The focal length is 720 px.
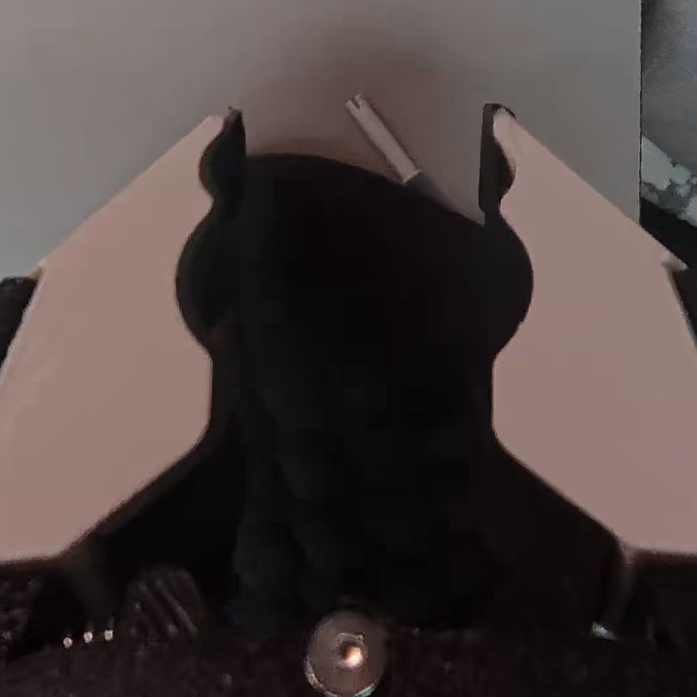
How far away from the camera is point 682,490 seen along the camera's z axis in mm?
71

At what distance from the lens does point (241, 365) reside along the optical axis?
168 mm

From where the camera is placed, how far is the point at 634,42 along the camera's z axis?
0.158 metres

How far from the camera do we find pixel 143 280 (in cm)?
9.4

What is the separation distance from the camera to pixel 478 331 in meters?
0.159

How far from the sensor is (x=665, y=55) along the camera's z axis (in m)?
0.171

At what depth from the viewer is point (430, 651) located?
0.191 ft

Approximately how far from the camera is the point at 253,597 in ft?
0.575

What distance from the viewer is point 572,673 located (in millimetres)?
57
